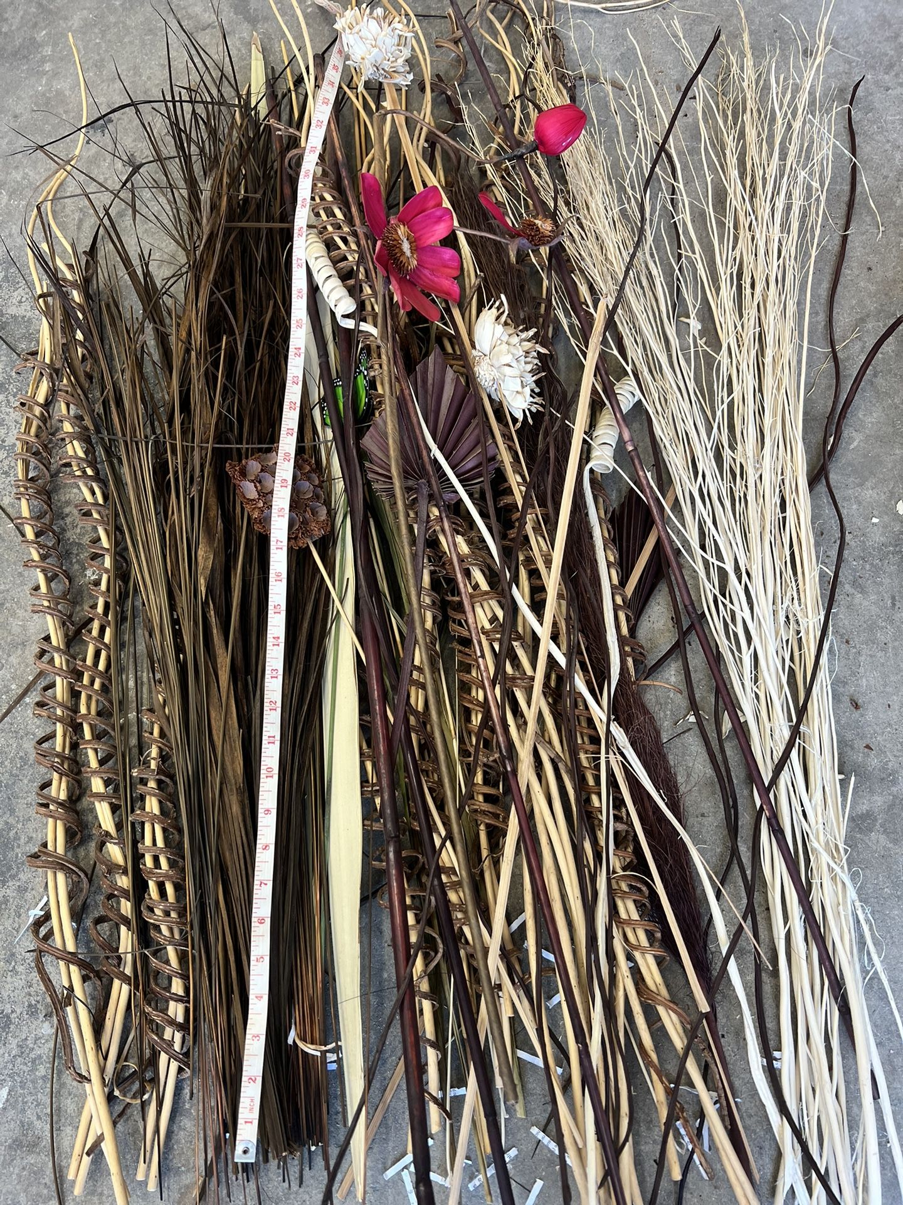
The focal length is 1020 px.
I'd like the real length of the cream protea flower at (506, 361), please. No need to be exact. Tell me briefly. That's around 94 mm.
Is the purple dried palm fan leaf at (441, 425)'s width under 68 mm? no
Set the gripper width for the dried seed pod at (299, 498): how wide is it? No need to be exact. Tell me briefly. I'd estimate 100 mm.
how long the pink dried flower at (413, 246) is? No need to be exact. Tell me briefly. Probably 123 mm.
